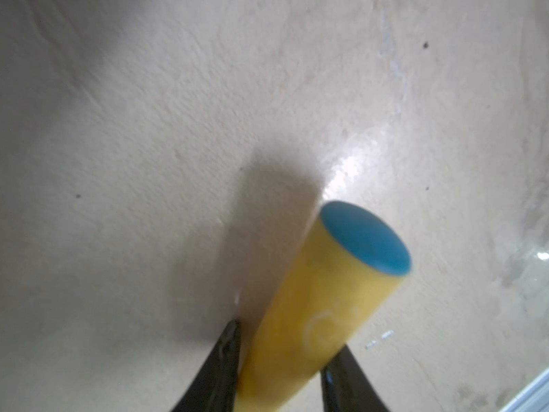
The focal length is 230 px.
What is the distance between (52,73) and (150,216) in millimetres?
42

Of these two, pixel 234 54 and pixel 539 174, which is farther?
pixel 539 174

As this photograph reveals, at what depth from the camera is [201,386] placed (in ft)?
0.218

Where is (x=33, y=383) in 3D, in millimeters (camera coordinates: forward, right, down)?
(90, -87, 60)

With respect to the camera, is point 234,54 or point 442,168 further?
point 442,168

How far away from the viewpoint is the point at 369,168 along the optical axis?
0.276 feet

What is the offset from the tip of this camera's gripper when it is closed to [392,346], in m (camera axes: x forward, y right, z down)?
(0.022, 0.056, 0.020)

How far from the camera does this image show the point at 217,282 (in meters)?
0.085

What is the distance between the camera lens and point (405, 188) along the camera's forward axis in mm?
90

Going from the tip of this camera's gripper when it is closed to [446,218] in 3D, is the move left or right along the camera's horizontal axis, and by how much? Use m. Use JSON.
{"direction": "right", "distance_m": 0.071}

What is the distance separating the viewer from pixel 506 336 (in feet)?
0.442

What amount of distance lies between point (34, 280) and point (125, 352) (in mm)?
38

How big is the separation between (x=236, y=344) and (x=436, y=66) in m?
0.118

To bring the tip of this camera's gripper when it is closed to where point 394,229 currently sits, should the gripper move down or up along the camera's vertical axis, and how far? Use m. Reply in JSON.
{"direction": "up", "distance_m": 0.040}

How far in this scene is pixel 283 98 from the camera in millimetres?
72

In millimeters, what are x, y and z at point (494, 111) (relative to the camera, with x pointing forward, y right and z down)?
(86, 87, -35)

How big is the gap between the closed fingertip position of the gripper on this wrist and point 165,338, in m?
0.047

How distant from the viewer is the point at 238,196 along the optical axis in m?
0.079

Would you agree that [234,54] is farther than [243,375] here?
No

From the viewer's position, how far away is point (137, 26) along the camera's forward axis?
6.2 cm

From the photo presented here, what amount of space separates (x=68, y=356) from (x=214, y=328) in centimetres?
5.3

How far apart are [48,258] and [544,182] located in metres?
0.203

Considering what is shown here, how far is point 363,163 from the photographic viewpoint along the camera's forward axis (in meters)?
0.083

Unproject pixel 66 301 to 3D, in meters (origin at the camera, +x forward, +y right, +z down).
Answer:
(0.083, -0.071, 0.031)

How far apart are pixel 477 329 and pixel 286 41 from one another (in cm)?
17.1
